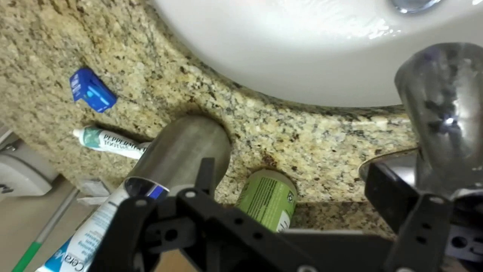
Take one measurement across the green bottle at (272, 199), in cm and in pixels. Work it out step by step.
Actual size ≈ 6.4 cm
Endpoints: (244, 186), (294, 210)
Size in pixels = √((294 − 244)² + (210 − 186)²) = 55 px
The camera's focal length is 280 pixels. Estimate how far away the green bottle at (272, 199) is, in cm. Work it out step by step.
Depth = focal length × actual size / size in pixels = 280 × 6.4 / 55 = 32.6 cm
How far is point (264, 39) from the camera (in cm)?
23.9
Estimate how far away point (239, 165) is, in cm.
35.9
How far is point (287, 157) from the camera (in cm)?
31.3
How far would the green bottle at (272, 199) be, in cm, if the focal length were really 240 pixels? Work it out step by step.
Depth = focal length × actual size / size in pixels = 240 × 6.4 / 55 = 27.9 cm
